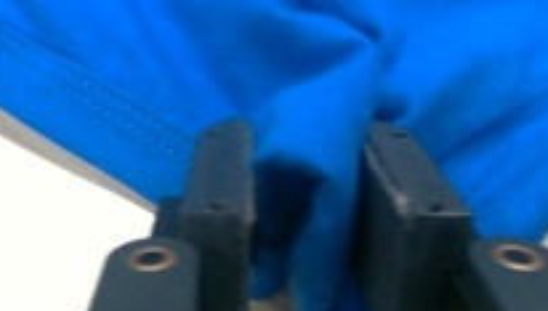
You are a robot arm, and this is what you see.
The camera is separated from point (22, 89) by 101 millimeters.
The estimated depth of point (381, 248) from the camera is 78 millimeters.
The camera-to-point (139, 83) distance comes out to 104 millimeters.
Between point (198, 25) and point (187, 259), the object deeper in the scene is point (198, 25).
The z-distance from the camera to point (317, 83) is 96 millimeters.
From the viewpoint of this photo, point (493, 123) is 102 millimeters away.
